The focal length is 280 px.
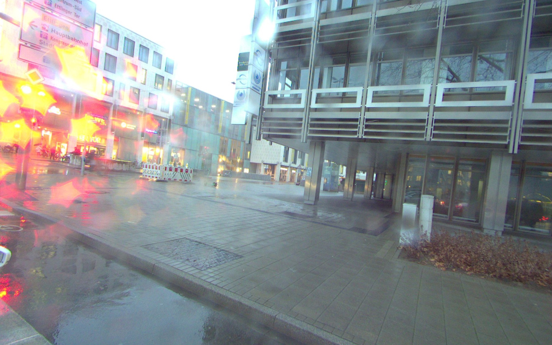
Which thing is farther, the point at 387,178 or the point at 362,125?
the point at 387,178

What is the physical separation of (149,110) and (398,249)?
51.6m

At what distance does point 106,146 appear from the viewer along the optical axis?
44.6 m

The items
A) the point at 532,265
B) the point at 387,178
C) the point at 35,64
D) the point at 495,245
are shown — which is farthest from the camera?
the point at 387,178

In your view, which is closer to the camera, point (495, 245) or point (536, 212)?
point (495, 245)

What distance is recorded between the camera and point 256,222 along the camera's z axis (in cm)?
796

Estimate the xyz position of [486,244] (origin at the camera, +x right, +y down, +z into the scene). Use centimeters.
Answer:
(506, 149, 684)

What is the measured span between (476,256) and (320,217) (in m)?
5.35

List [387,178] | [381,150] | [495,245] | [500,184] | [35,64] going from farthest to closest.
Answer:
1. [387,178]
2. [381,150]
3. [500,184]
4. [35,64]
5. [495,245]

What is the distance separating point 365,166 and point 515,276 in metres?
24.8

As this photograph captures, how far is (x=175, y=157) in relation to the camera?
2171 cm

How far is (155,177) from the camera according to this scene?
19.5 m

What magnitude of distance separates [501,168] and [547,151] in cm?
136

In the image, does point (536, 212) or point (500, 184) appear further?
point (536, 212)

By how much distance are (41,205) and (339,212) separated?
1037 cm

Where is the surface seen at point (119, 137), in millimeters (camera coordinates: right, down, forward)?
(-27356, -7158, 49172)

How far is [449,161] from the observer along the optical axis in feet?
46.0

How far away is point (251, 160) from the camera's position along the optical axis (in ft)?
262

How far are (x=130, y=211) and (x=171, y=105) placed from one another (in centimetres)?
5035

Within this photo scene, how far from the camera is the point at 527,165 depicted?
12593mm

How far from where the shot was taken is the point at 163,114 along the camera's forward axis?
52111 mm

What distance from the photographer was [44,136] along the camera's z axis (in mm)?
45893

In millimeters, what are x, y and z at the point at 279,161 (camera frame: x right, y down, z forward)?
(493, -4885, 75005)
